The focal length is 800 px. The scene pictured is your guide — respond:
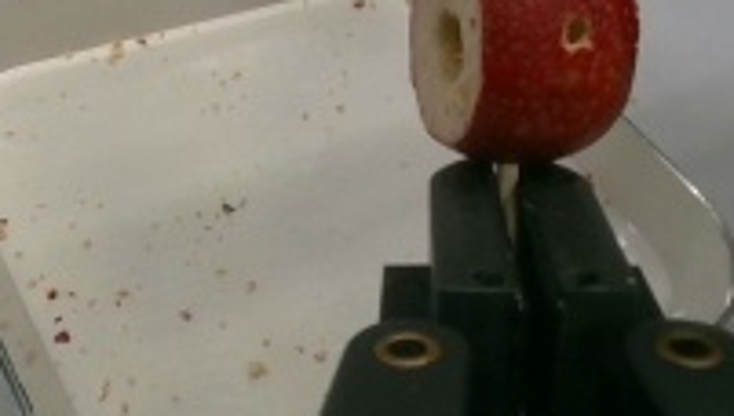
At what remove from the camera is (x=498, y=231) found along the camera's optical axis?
0.280ft

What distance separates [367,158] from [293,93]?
0.027m

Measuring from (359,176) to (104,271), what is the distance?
0.202ft

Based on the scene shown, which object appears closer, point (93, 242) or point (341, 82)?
point (93, 242)

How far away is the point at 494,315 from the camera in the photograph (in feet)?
0.250

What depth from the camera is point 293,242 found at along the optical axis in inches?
6.96

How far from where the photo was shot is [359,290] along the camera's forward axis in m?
0.172

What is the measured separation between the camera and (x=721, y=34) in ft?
0.883

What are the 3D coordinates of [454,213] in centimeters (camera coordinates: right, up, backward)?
(1.0, -0.1, -8.9)

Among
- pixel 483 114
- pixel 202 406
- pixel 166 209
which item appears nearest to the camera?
pixel 483 114

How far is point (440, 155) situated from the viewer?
20.2cm

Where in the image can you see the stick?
(502, 180)

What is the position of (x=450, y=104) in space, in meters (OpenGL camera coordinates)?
(0.010, 0.012, -0.092)

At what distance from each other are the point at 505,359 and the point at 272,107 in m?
0.135

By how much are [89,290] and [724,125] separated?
0.614ft

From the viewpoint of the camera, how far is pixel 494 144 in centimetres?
9.1

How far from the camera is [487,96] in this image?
0.085m

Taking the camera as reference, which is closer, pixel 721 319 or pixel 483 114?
pixel 483 114
